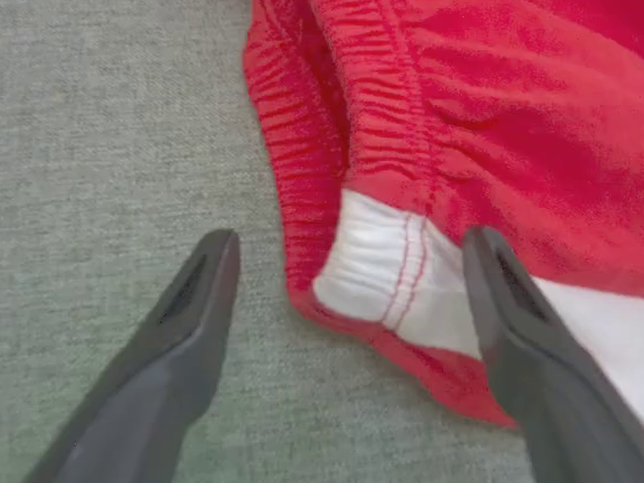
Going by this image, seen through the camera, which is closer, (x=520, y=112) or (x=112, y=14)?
(x=520, y=112)

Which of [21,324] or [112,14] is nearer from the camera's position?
[21,324]

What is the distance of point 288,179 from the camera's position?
0.129 metres

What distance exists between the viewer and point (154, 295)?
119 millimetres

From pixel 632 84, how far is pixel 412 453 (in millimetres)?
97

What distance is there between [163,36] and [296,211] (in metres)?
0.062

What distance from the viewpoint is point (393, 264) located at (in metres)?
0.111

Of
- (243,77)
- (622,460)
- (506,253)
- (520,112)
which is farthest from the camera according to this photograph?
(243,77)

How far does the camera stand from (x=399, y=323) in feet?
0.371

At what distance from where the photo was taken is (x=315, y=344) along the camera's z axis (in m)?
0.119

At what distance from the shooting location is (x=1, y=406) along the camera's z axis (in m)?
0.109

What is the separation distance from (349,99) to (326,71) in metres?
0.019

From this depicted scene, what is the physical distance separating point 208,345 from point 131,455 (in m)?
0.022

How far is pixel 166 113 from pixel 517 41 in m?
0.084

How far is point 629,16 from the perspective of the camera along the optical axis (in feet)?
0.449

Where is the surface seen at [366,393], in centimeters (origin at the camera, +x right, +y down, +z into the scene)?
(0.9, 3.1, 11.7)

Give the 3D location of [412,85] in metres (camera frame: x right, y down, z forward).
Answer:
(0.019, -0.033, 0.118)

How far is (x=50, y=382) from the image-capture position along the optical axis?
11.1 centimetres

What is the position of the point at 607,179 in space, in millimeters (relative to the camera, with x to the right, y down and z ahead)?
(61, -13, 119)

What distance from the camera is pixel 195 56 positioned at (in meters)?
0.144

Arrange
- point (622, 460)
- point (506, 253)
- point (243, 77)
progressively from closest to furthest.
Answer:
point (622, 460), point (506, 253), point (243, 77)

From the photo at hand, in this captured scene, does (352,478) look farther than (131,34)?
No

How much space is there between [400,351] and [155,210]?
61mm
